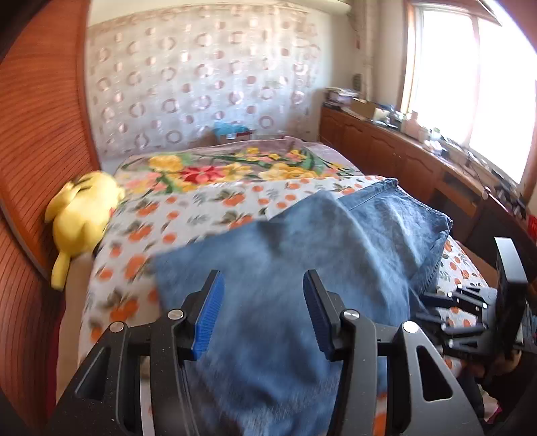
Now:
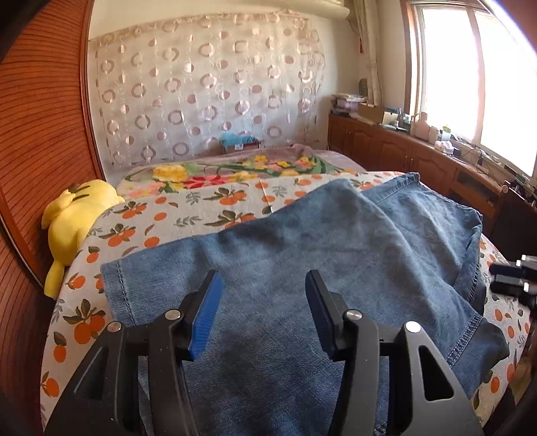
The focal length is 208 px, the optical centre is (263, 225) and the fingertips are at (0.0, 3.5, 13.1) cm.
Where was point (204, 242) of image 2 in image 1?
[215, 241]
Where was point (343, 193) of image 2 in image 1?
[326, 202]
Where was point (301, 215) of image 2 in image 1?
[292, 221]
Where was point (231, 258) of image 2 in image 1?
[232, 257]
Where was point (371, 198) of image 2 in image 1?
[350, 202]
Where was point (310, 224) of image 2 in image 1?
[300, 225]
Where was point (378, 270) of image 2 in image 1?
[347, 263]
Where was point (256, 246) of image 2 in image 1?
[259, 245]
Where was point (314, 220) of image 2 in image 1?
[303, 222]
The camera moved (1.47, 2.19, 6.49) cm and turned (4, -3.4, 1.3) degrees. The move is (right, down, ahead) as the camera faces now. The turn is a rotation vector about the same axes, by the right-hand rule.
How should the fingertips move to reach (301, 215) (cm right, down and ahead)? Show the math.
Match in image 1: (292, 221)
Lens distortion: small
Without the rotation = (292, 221) rotated by (-4, 3.4, -1.3) degrees = (305, 235)
Shift in y = 235 - 215 = 20 px
Pixels from centre = 235 - 225 = 10 px
Depth = (focal length * move down - pixels from centre * move ahead) / shift = (208 * 2.19 - 10 * 6.49) / 20 = (455.52 - 64.9) / 20 = 390.62 / 20 = 19.5 cm
Right of the camera = (x - centre x) * depth / focal length = (301 - 263) * 19.5 / 208 = 3.6 cm
Down from the camera = (y - centre y) * depth / focal length = (215 - 225) * 19.5 / 208 = -0.9 cm
Offset = (right, down, depth) - fingertips = (3.6, -0.9, 19.5) - (0.0, 3.5, 13.1) = (3.6, -4.4, 6.4) cm
Between the fingers? no
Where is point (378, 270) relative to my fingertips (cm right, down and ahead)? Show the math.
Match in image 1: (347, 263)
Lens distortion: too large to triangulate
Depth by eye: about 14.6 cm
Right of the camera: about 9.3 cm
Down from the camera: about 3.6 cm
Offset = (right, down, depth) - fingertips = (9.3, 3.6, 14.6) - (0.0, 3.5, 13.1) = (9.3, 0.1, 1.5) cm
Between the fingers? no
